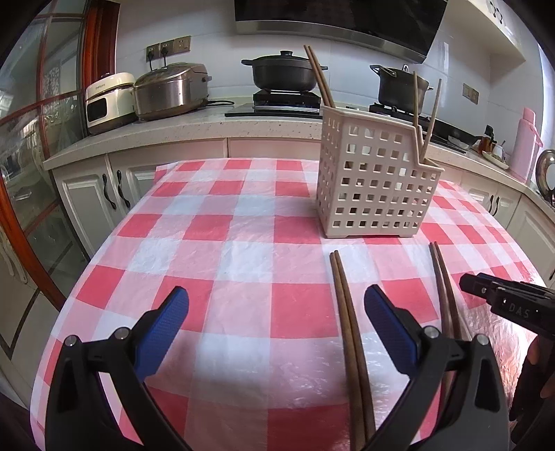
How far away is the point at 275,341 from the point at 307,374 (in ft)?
0.12

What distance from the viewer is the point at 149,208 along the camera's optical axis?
30.8cm

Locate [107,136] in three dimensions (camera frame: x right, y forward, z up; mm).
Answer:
(-531, 470, 288)

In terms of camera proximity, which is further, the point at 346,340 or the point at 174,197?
the point at 174,197

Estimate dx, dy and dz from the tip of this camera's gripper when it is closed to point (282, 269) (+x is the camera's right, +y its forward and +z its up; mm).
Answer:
(6, 86, -7)

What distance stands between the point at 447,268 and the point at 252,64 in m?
0.76

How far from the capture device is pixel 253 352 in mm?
145

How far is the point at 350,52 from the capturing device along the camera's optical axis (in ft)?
2.39

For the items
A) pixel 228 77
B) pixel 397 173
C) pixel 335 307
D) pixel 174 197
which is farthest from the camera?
pixel 228 77

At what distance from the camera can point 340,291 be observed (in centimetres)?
19.1

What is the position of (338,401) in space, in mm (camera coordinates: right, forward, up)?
(44, 111, -123)

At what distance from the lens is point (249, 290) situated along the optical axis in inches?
7.64

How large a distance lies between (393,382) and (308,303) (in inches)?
4.17

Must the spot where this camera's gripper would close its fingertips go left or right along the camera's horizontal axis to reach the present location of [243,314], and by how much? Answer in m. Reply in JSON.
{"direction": "left", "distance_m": 0.029}

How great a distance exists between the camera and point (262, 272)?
0.21 metres

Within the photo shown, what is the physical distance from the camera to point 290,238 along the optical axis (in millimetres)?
257

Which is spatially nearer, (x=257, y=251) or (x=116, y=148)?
(x=257, y=251)

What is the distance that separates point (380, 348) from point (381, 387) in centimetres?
3.6

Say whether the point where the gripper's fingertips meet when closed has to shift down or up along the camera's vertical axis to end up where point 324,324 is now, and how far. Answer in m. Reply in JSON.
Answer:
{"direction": "down", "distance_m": 0.046}

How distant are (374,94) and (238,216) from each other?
3.393 ft

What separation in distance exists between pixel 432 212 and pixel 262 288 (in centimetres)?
34.9

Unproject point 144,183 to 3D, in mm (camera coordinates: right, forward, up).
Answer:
(-384, 530, 131)

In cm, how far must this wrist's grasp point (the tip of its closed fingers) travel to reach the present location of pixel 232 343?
6.9

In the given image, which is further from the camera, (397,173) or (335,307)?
(397,173)

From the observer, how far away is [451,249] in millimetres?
243

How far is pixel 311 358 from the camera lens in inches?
5.56

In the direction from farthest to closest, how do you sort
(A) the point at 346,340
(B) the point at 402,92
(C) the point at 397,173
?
1. (B) the point at 402,92
2. (C) the point at 397,173
3. (A) the point at 346,340
